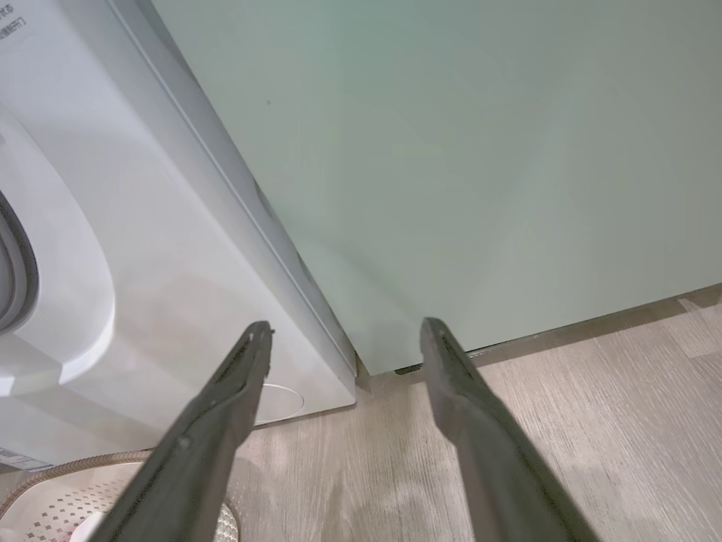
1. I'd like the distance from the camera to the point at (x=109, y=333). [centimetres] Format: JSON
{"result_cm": 34.0}
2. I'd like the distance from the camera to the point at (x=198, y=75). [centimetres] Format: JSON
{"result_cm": 19.5}
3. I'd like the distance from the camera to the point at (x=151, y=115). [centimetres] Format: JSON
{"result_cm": 20.6}
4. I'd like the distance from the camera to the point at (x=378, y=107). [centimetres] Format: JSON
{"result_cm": 22.1}
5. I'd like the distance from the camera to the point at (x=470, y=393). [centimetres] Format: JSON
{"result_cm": 7.9}
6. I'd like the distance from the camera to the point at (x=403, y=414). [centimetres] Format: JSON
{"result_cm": 49.5}
